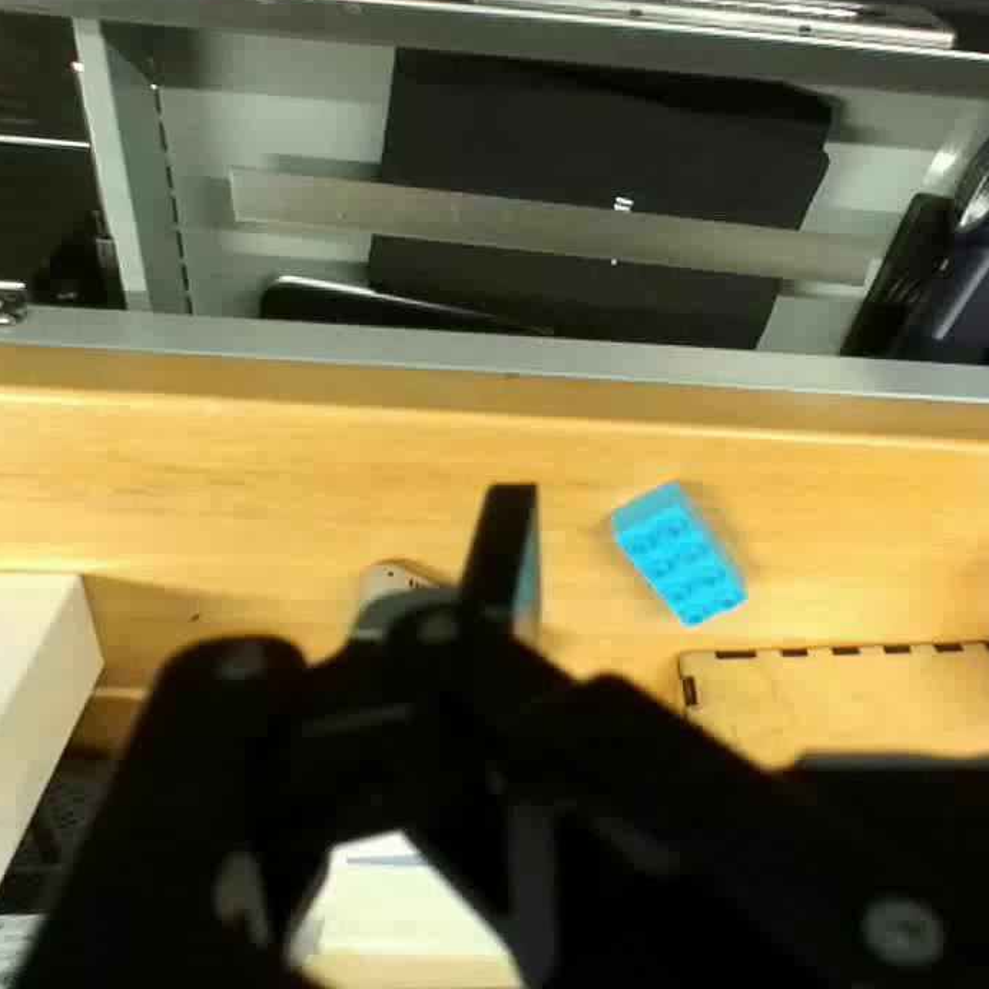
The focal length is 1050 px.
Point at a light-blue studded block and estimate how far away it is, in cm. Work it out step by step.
Location: (669, 543)
Opposite edges: (646, 579), (713, 532)
Size in the image = √((713 − 646)² + (579 − 532)²) = 82 px
Actual size ≈ 4.1 cm
Depth = focal length × actual size / size in the image = 1050 × 4.1 / 82 = 52.5 cm
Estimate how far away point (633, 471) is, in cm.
49.1
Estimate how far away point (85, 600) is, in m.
0.510
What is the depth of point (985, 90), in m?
0.502
